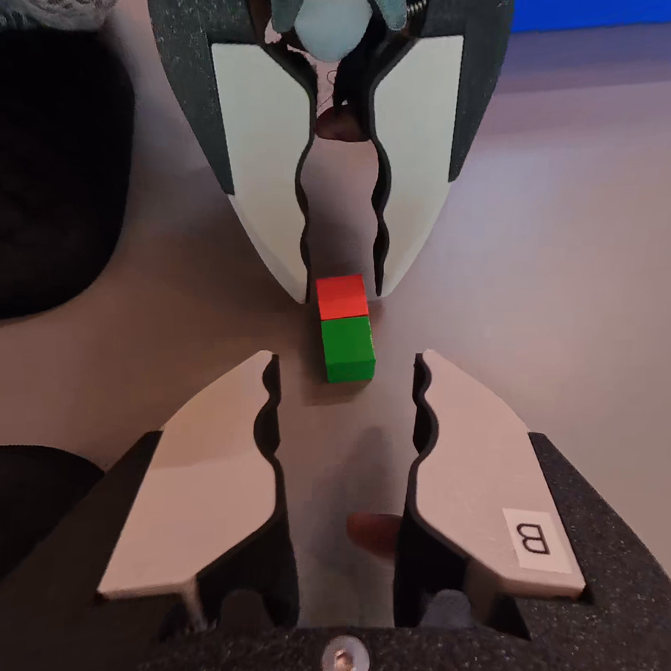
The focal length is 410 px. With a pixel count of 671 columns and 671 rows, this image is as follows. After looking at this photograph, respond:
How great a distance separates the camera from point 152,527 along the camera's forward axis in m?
0.068

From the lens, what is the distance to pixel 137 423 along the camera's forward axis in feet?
0.560

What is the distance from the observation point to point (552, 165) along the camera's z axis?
0.234m

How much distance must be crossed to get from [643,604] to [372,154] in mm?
234

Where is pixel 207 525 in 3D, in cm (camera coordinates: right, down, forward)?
(-2.2, 3.3, 6.8)

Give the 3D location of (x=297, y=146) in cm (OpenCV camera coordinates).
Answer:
(-1.2, -5.9, 13.7)

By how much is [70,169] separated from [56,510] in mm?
163

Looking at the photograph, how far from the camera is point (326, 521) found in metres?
0.150

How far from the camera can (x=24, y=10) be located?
243 millimetres

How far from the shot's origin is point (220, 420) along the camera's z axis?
0.094 meters

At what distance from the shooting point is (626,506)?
0.149m

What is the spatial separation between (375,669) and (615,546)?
0.153ft

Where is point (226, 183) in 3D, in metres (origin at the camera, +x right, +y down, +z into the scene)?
(-0.036, -0.049, 0.142)

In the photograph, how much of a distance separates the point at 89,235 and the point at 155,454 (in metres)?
0.159

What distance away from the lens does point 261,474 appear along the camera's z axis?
3.11 inches

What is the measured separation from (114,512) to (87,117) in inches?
9.27

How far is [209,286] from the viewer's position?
0.665 feet
